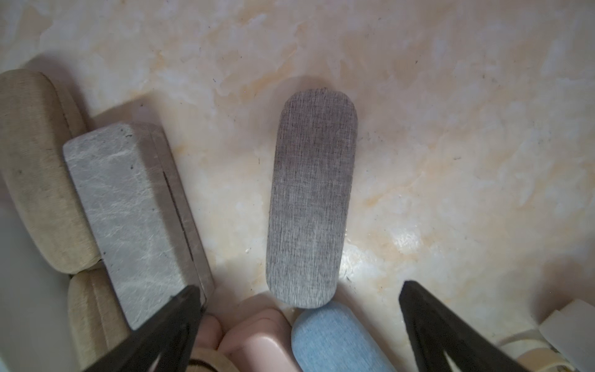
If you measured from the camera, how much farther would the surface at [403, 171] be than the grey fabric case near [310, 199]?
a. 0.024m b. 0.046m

a

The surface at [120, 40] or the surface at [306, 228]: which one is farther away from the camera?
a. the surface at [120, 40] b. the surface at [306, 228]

a

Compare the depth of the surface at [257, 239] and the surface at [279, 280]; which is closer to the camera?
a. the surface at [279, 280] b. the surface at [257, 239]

a

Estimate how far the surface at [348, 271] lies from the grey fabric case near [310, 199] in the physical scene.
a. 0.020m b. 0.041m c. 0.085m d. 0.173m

c

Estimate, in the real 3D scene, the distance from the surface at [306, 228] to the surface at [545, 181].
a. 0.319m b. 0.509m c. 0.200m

c

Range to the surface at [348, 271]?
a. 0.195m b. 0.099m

a

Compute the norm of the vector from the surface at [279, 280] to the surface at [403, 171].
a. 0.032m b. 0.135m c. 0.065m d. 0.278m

b

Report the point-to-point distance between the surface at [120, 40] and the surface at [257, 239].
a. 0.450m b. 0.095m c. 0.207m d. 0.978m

c

